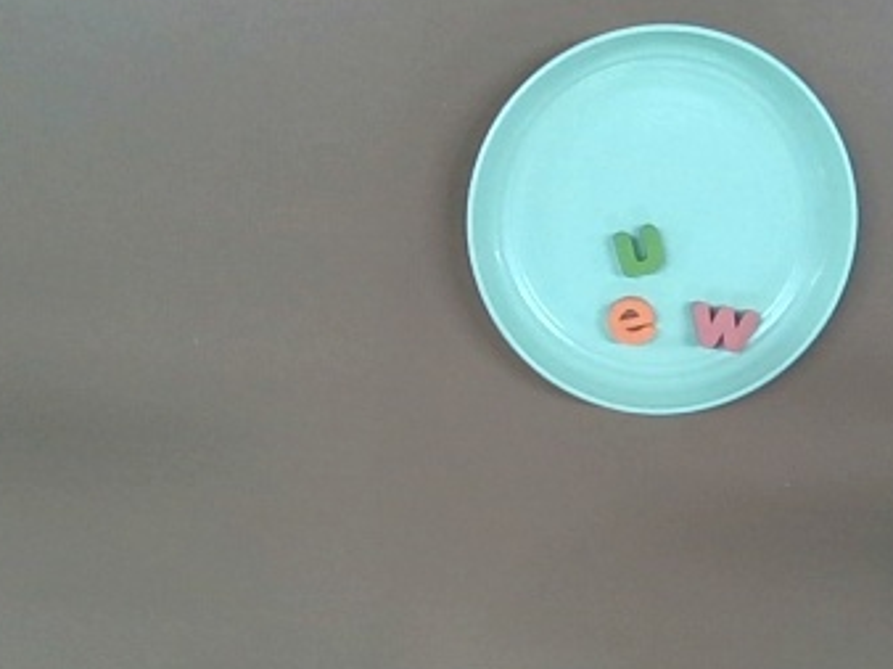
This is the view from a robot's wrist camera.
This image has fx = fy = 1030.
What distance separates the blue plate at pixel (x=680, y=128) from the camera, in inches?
20.5 in
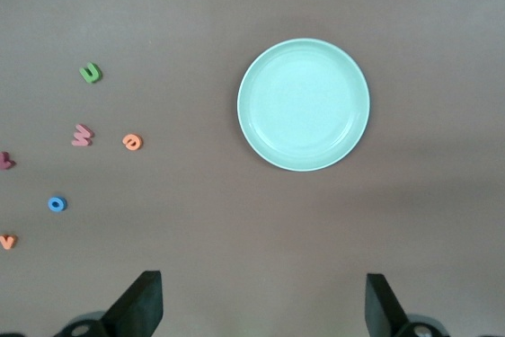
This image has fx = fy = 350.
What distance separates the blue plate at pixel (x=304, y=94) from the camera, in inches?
21.0 in
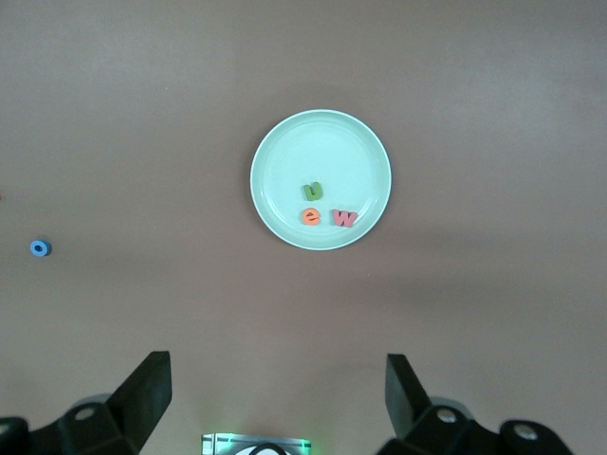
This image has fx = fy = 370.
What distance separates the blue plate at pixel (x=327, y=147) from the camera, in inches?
20.4 in
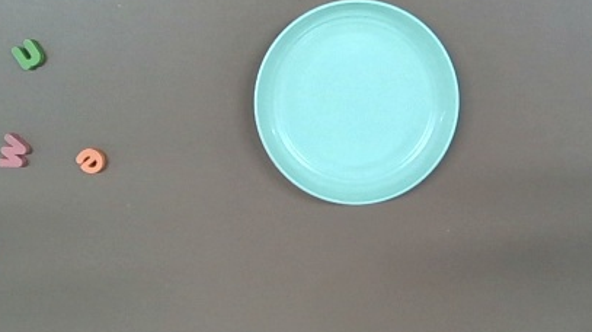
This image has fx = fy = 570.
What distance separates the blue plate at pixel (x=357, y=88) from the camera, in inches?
22.0 in
